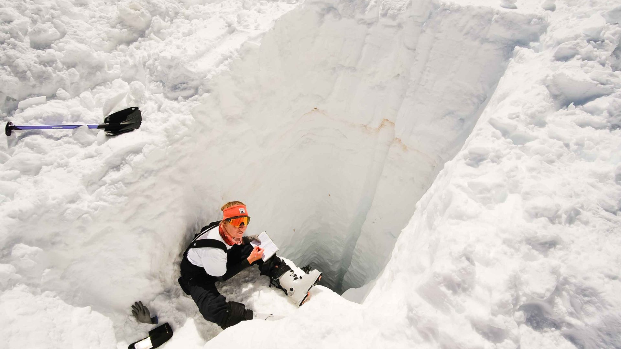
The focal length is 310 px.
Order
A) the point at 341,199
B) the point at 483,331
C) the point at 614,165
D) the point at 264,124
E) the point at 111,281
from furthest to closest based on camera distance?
the point at 341,199
the point at 264,124
the point at 111,281
the point at 614,165
the point at 483,331

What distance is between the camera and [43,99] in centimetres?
294

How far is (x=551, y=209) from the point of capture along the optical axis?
2.01m

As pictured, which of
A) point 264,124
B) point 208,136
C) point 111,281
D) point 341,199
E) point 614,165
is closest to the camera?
point 614,165

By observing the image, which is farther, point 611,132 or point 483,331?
point 611,132

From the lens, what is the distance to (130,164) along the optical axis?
9.46ft

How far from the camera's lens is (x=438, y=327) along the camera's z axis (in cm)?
180

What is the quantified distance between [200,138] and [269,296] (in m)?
1.89

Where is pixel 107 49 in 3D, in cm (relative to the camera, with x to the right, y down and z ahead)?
(-227, -139, 346)

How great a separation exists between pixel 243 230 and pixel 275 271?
666 millimetres

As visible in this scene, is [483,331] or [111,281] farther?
[111,281]

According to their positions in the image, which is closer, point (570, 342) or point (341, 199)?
point (570, 342)

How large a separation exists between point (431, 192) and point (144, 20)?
12.4 feet

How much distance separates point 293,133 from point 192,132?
1672mm

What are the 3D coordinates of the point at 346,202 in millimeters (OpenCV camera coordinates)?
(616, 468, 5234)

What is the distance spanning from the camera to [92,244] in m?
2.67

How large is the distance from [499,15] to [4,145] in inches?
190

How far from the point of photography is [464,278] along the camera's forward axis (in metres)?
1.88

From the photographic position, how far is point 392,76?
4.12 meters

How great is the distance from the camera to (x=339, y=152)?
4.94 metres

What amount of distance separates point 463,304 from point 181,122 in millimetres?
2908

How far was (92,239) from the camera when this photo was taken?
267cm

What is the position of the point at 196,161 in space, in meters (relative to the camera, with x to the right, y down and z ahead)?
(-1.24, -0.14, 3.36)
